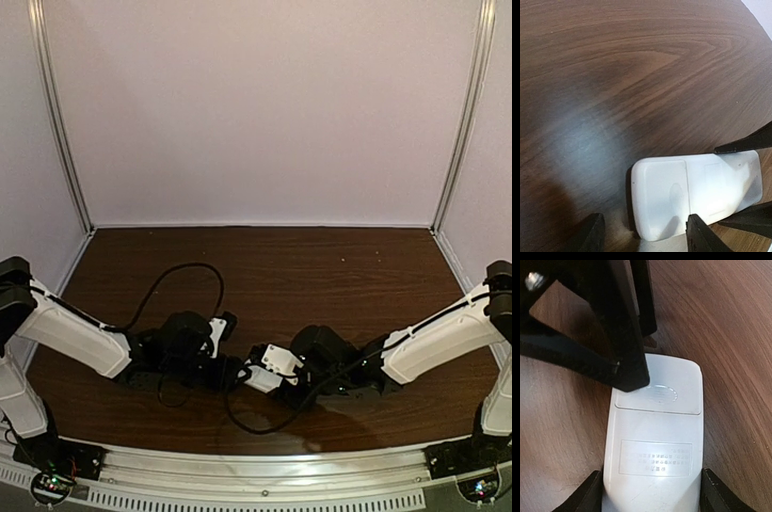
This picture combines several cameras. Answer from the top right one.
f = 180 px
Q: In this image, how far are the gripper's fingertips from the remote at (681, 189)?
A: 3.2 cm
